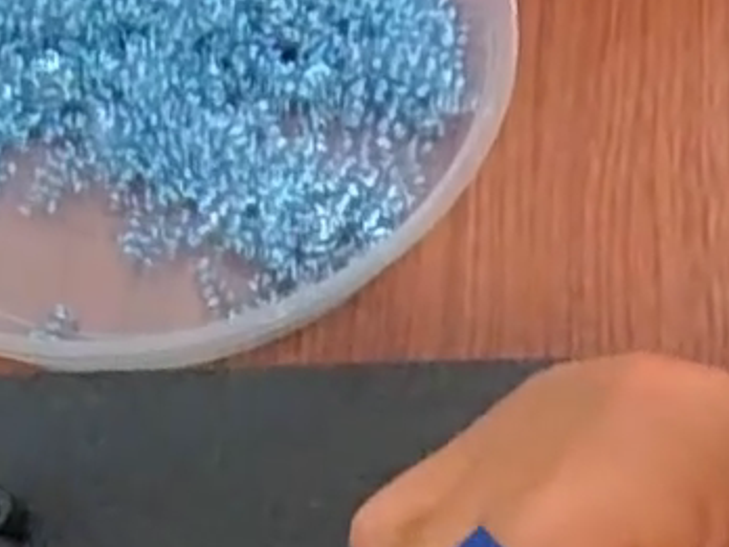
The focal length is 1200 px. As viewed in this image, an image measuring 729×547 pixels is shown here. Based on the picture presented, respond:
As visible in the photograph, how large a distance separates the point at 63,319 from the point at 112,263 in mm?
26

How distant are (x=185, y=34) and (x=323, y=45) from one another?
0.045 m

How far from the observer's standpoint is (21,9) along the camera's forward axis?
39.9 centimetres

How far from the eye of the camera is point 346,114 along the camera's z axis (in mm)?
393

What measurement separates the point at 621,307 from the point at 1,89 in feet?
0.697

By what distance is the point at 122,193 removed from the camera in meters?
0.380

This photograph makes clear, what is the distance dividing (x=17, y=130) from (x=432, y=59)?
138 mm

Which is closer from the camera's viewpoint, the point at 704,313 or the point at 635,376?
the point at 635,376

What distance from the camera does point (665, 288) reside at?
0.365 meters

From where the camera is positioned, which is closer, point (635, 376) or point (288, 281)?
point (635, 376)

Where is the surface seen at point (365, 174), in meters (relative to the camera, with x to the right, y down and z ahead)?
(0.000, -0.030, 0.377)

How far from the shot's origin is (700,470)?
0.639 ft

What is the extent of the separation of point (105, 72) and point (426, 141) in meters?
0.107

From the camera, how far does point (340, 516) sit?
32.0cm

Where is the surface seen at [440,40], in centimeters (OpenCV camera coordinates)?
(2.4, -7.5, 39.8)

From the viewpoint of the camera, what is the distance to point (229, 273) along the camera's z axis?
363 millimetres

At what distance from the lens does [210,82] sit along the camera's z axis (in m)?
0.389

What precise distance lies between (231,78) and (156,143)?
33 mm

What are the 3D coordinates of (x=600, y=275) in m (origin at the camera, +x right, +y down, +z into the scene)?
(0.070, 0.001, 0.370)

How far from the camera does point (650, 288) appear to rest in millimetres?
365
